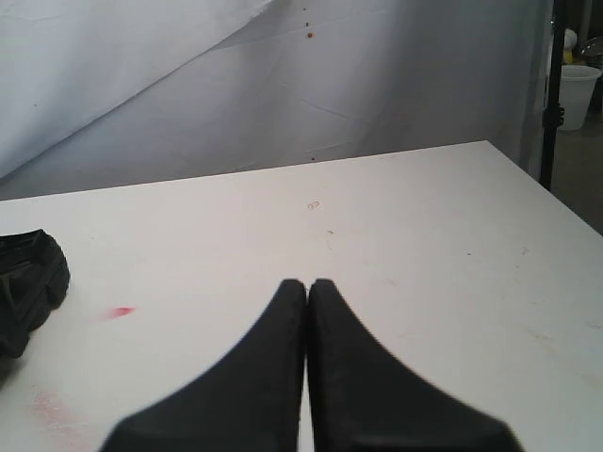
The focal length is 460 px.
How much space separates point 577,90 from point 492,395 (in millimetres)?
2596

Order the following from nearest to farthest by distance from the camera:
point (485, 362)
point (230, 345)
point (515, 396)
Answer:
1. point (515, 396)
2. point (485, 362)
3. point (230, 345)

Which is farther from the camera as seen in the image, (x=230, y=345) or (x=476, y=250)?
(x=476, y=250)

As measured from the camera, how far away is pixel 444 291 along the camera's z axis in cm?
42.1

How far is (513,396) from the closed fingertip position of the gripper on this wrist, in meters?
0.27

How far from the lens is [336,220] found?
0.55 m

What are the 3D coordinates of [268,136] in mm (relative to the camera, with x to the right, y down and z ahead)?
(-67, -149, 963)

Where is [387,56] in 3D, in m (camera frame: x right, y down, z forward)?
(0.169, -0.294, 0.904)

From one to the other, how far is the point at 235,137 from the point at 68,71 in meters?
0.33

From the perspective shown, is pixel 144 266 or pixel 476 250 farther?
pixel 144 266

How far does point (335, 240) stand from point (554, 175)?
193.1 centimetres

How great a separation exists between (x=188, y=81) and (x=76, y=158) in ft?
0.94

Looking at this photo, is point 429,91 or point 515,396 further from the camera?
point 429,91

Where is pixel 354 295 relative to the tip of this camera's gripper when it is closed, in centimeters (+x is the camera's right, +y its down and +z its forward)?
(4.8, 4.7, 30.8)

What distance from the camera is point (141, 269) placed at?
0.50 m

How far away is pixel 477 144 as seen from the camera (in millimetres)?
696

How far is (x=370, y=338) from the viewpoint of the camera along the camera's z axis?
8.7 cm

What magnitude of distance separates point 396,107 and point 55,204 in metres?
0.65

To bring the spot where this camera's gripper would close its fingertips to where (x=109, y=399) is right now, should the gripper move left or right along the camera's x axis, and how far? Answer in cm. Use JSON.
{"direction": "left", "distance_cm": 14.5}

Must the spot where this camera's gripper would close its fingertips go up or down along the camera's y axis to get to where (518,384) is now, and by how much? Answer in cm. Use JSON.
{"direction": "down", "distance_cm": 9.1}

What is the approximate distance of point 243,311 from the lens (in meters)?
0.42

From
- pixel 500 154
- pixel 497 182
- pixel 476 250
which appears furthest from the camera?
pixel 500 154

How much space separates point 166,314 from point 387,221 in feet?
0.85

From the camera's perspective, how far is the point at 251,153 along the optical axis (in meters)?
0.98

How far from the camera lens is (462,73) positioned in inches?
36.61

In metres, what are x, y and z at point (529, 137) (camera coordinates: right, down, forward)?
(0.487, -0.150, 0.998)

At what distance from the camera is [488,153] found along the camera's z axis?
662 millimetres
